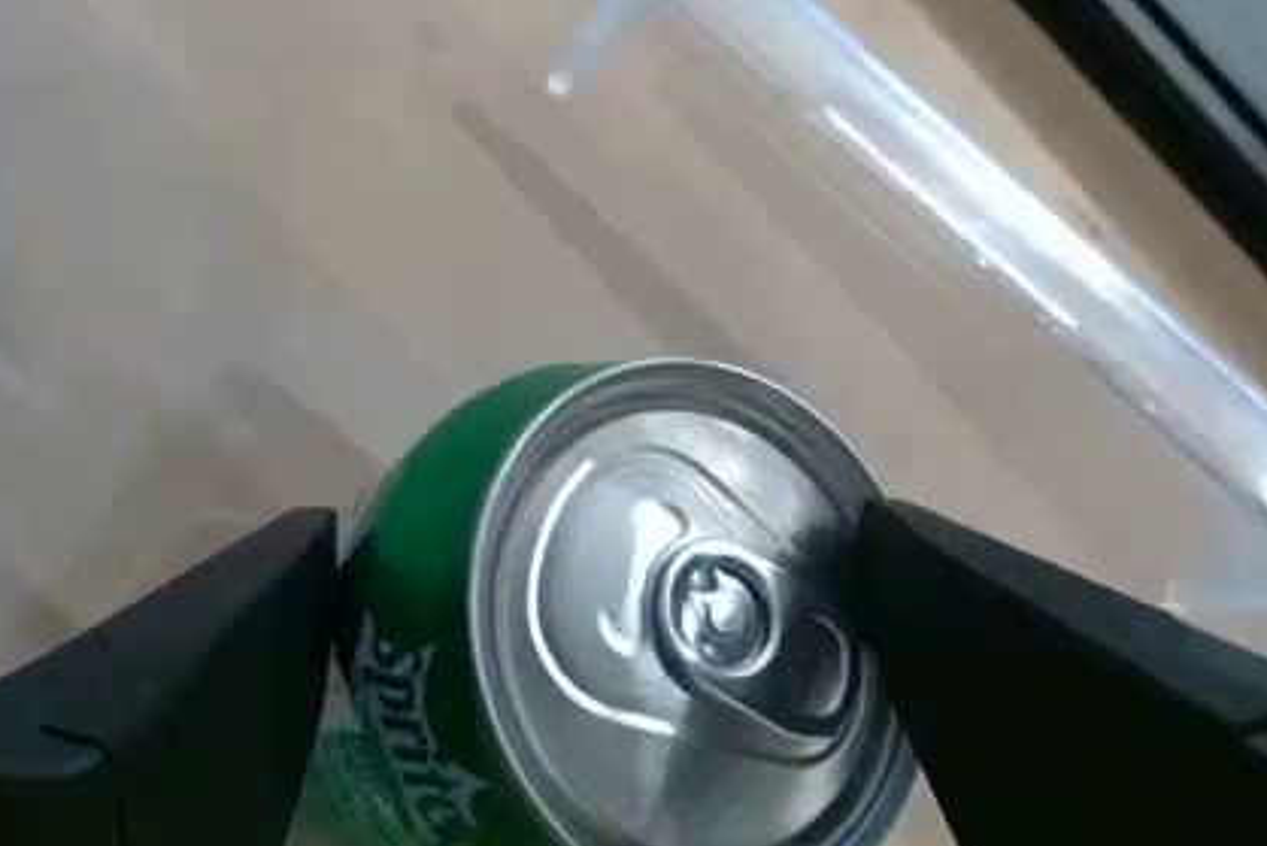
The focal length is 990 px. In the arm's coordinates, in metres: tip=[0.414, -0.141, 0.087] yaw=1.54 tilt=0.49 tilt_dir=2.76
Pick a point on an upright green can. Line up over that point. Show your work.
Upright green can: at (610, 632)
Spot straight below the gripper: (612, 543)
Gap right in the picture ≈ -0.005 m
Gap up in the picture ≈ -0.007 m
Picture right, in the arm's axes = (cos(yaw), sin(yaw)) = (cos(1.54), sin(1.54)) = (0.031, 1.000)
Picture up, in the arm's axes = (-sin(yaw), cos(yaw)) = (-1.000, 0.031)
Move = gap right · picture right + gap up · picture up = -0.005 · (0.031, 1.000) + (-0.007) · (-1.000, 0.031) = (0.007, -0.005) m
New position = tip + move = (0.414, -0.141) + (0.007, -0.005) = (0.421, -0.146) m
Distance to move = √(0.007² + (-0.005)²) = 0.009 m
Lined up before moving (within 0.02 m)? 0.009 < 0.02, so yes
